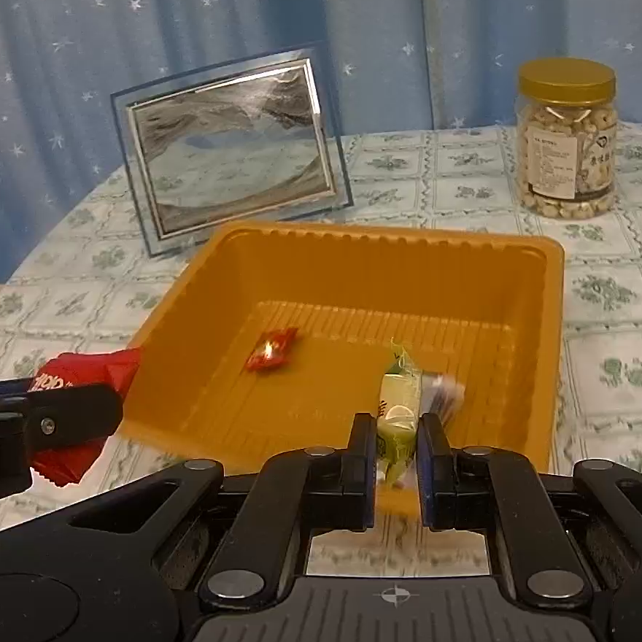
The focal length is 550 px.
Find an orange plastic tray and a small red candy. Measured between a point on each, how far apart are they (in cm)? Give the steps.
Orange plastic tray: pixel (389, 259), depth ≈ 40.1 cm
Small red candy: pixel (271, 350), depth ≈ 38.8 cm
Offset in the image plane ≈ 10.9 cm
Depth offset = 40.1 − 38.8 = 1.3 cm
Straight-line distance = √(offset in the image plane² + depth offset²) = √(10.9² + 1.3²) = 11.0 cm
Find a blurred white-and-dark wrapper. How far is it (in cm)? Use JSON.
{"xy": [444, 394], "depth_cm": 33.7}
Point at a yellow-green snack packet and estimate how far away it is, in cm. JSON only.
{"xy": [400, 405], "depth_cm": 13.9}
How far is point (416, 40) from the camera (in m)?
0.656
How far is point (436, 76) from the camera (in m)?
0.690
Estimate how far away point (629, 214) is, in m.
0.500
